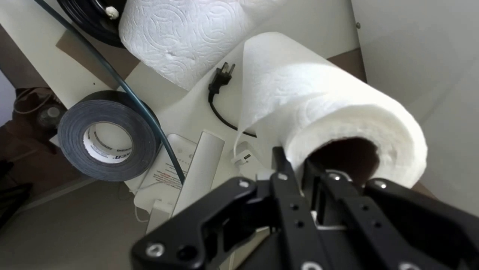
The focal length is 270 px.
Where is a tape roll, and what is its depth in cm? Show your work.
Location: (110, 162)
Edge pixels: (79, 101), (133, 177)
Size in the image = √((133 - 79)² + (177 - 101)²) = 93 px
True size ≈ 14.6 cm
Distance = focal length · true size / size in the image = 270 · 14.6 / 93 = 42.4 cm
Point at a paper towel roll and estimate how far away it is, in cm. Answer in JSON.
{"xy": [311, 106], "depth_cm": 13.4}
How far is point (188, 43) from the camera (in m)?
0.39
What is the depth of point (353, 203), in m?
0.10
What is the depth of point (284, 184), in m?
0.12
